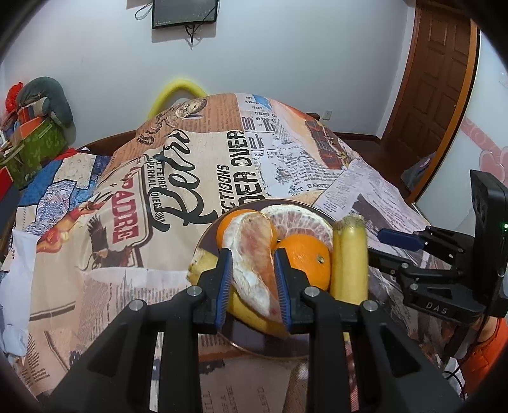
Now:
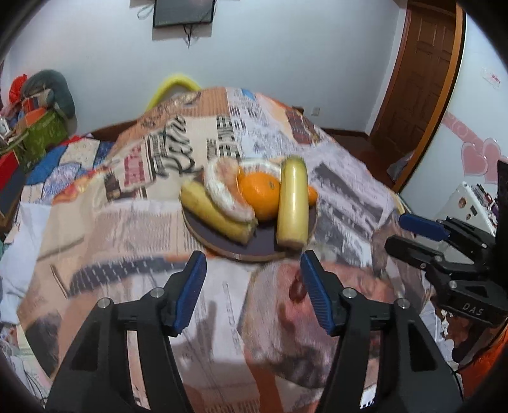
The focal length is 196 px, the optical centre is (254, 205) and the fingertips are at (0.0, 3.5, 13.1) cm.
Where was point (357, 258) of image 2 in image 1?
[404, 327]
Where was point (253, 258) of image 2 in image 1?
[294, 358]
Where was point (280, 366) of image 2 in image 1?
out of view
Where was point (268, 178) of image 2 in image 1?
[315, 245]
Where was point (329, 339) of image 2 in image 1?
out of view
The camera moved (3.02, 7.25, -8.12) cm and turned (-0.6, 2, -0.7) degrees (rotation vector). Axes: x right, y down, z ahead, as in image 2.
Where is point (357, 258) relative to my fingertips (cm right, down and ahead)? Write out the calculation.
Match in image 1: (404, 327)
Lens distortion: too large to triangulate
Depth ≈ 23.5 cm
Right of the camera ≈ 14.0 cm
Down from the camera ≈ 7.4 cm
Offset = (right, down, depth) − fingertips = (14.0, 7.4, 23.5) − (0.0, 3.5, 13.1) = (14.0, 3.9, 10.4) cm
Between the fingers? no
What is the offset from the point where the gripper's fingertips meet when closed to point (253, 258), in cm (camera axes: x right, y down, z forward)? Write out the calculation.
Match in image 1: (294, 358)
Lens distortion: too large to triangulate
Depth ≈ 21.5 cm
Right of the camera ≈ -0.1 cm
Down from the camera ≈ 6.1 cm
Offset = (right, down, depth) − fingertips = (-0.1, 6.1, 21.5) − (0.0, 3.5, 13.1) = (-0.1, 2.6, 8.4) cm
Between the fingers? no
